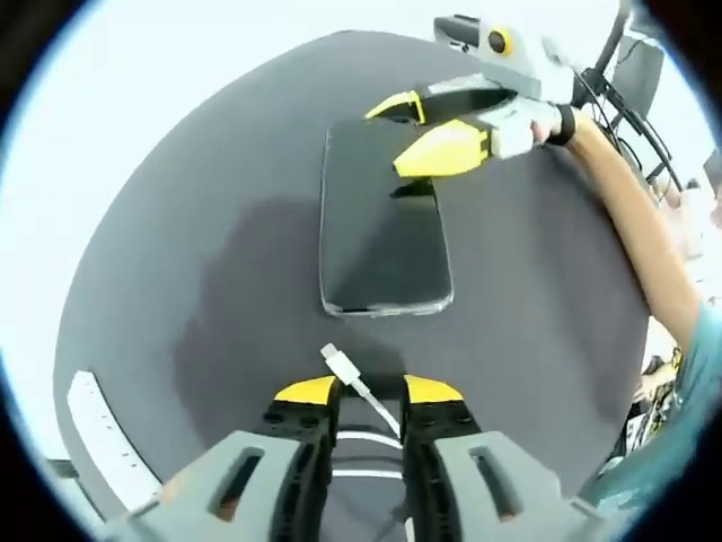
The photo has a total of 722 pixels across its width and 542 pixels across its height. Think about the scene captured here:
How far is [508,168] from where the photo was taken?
177 millimetres

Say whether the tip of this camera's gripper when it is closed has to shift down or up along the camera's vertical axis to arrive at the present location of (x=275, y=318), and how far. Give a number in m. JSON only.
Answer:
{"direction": "up", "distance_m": 0.022}

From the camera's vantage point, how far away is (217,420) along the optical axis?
4.50 inches

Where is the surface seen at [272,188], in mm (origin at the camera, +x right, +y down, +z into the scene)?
(-73, -66, 169)

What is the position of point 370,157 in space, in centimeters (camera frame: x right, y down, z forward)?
(0.4, -9.2, 17.6)

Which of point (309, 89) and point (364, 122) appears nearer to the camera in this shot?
point (364, 122)

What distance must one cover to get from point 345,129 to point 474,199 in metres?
0.127

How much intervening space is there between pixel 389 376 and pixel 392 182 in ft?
0.431

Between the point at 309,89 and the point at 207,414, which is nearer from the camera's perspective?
the point at 207,414

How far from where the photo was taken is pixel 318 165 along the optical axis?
0.573 ft

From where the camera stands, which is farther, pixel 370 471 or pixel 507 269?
pixel 507 269

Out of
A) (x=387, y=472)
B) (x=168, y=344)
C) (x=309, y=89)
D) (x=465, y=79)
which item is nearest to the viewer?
(x=387, y=472)

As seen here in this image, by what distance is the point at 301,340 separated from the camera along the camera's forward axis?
0.133 metres

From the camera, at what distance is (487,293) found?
0.141m

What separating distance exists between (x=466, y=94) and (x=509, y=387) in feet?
0.764

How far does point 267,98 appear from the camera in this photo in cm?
21.8

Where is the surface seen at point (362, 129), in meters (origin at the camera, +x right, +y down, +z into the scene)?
(-0.002, -0.129, 0.188)

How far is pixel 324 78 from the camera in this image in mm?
229

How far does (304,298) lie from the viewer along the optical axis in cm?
14.2

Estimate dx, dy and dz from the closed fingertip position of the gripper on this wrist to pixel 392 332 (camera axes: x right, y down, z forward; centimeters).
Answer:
(1.8, -1.6, 1.0)

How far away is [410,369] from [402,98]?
214 mm

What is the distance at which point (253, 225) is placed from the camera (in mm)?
159

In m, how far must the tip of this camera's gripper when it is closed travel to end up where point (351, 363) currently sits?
0.007

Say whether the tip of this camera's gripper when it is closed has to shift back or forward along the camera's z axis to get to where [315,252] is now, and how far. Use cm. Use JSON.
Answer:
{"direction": "forward", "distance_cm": 2.6}

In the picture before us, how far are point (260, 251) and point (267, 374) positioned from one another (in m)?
0.081

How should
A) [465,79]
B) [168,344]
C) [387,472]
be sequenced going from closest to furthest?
[387,472] < [168,344] < [465,79]

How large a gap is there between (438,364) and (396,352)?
26 mm
